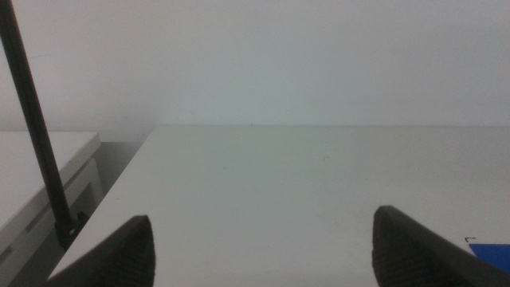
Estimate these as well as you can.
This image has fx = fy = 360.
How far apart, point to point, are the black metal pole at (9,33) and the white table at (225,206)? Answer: 11.4 in
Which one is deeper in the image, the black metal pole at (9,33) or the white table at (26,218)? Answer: the white table
